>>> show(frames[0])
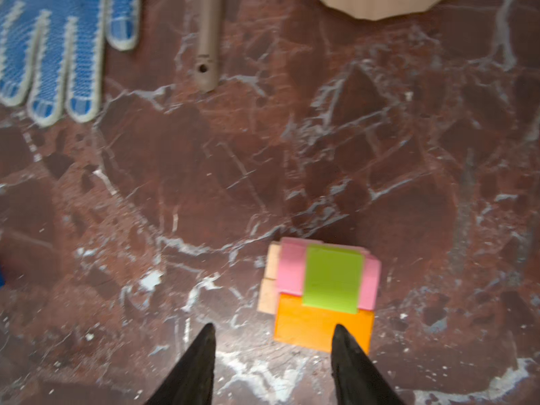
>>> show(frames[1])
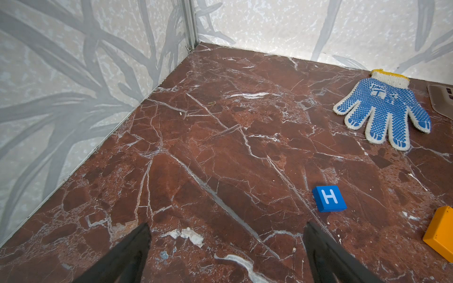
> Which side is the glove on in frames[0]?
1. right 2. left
2
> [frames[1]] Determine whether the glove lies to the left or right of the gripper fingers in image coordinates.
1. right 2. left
1
